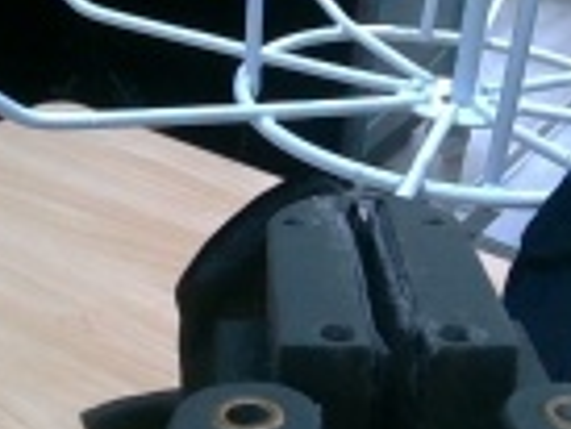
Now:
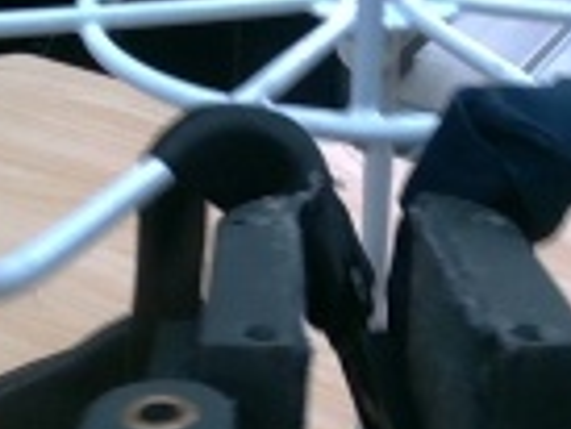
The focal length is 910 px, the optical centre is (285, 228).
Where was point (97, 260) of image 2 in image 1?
[143, 294]
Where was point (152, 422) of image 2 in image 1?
on the gripper
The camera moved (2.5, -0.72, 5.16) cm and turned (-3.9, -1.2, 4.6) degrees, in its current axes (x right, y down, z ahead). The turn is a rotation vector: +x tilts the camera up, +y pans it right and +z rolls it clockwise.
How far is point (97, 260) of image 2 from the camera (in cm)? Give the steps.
Same point in image 1: (143, 294)
Lens distortion: small
Corrected for the turn = (143, 294) rotated by (3.9, 1.2, -4.6) degrees = (166, 242)
Shift in x = 166 - 97 = 69 px
Pixels from centre = 166 - 285 = -119 px
Depth = (focal length * move right - pixels from centre * move ahead) / shift = (910 * 2.5 - (-119) * 5.16) / 69 = (2275 - (-614.04)) / 69 = 2889.04 / 69 = 41.9 cm
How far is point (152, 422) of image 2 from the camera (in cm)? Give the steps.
Same point in image 1: it moves with the camera, so can't triangulate
Estimated depth: about 6.8 cm
